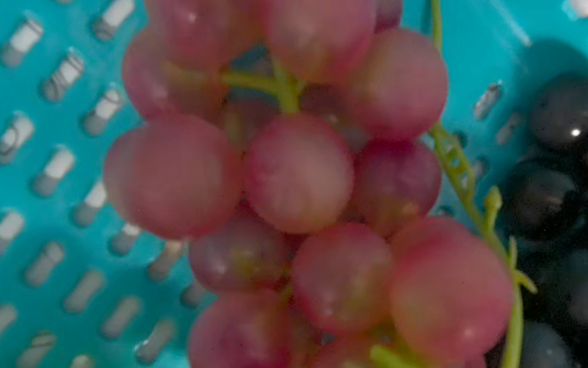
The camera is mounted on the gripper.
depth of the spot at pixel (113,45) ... 109mm
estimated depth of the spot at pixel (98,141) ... 109mm
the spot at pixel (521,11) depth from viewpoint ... 117mm
